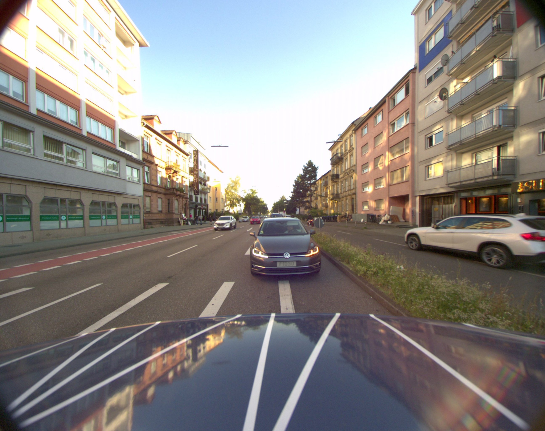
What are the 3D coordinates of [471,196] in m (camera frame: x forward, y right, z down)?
(13.79, 14.29, -1.54)

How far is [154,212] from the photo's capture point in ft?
83.1

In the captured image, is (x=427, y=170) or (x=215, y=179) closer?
(x=427, y=170)

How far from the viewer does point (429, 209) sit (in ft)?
59.7

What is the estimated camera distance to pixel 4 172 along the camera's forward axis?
35.6ft

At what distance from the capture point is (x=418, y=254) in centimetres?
794

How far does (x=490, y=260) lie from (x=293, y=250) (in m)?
5.76

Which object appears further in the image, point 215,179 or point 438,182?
point 215,179

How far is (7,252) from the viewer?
9.74 m

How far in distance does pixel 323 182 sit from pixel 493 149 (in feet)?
121

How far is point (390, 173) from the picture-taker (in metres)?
22.5

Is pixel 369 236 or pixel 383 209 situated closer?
pixel 369 236

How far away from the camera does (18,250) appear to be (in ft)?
33.6

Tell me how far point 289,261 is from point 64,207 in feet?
64.6

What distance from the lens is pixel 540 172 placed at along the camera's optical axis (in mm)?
10022

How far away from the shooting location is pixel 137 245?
12367mm

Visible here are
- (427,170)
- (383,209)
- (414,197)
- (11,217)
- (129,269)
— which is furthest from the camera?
(383,209)

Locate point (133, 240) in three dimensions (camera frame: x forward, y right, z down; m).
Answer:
(15.42, -11.30, 1.80)

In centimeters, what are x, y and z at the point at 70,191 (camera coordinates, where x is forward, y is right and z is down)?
(1477, -1566, -203)

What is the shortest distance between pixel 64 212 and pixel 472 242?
24.1 meters

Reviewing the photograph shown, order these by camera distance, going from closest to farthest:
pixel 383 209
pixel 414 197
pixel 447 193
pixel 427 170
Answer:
pixel 447 193 → pixel 427 170 → pixel 414 197 → pixel 383 209

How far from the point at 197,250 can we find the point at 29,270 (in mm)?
5694

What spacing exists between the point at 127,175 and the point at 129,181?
3.80 feet
